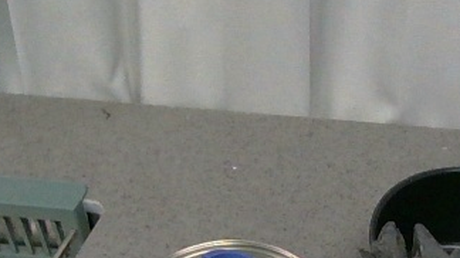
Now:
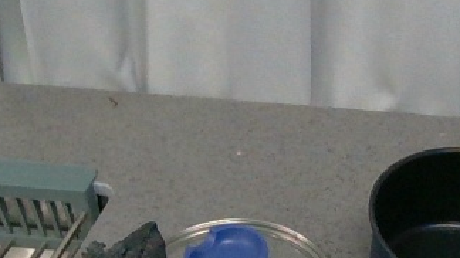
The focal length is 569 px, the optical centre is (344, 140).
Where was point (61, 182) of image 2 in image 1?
[50, 199]
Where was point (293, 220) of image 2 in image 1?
[290, 241]
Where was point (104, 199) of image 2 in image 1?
[94, 216]
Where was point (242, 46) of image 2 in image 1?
[238, 56]
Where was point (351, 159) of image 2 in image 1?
[351, 174]
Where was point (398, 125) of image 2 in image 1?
[399, 138]
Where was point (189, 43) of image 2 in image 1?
[184, 52]
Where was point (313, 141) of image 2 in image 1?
[311, 155]
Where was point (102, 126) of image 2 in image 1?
[94, 139]
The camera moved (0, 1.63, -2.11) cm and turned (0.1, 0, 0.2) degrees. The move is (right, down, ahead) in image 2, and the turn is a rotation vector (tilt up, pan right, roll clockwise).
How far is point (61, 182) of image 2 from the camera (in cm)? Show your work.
Match in image 1: (50, 199)
Lens distortion: small
Corrected for the turn = (50, 199) rotated by (-0.1, 0, -0.2) degrees = (50, 201)
Disparity in y = 201 - 182 = 19 px
Pixels from centre = 201 - 140 = 61 px
Depth = (focal length * move down - pixels from centre * move ahead) / disparity = (569 * 1.63 - 61 * (-2.11)) / 19 = (927.47 - (-128.71)) / 19 = 1056.18 / 19 = 55.6 cm
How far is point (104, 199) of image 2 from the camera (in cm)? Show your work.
Match in image 1: (94, 216)
Lens distortion: small
Corrected for the turn = (94, 216) rotated by (-0.1, 0, -0.2) degrees = (94, 218)
Disparity in y = 218 - 199 = 19 px
Pixels from centre = 218 - 140 = 78 px
Depth = (focal length * move down - pixels from centre * move ahead) / disparity = (569 * 1.63 - 78 * (-2.11)) / 19 = (927.47 - (-164.58)) / 19 = 1092.05 / 19 = 57.5 cm
